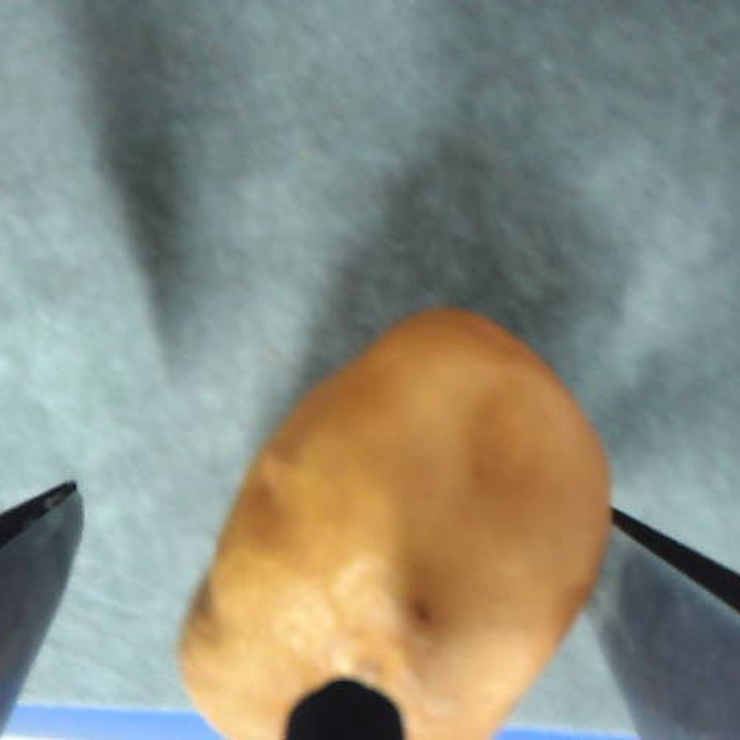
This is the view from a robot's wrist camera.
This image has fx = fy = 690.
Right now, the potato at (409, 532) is 0.04 m from the gripper tips.
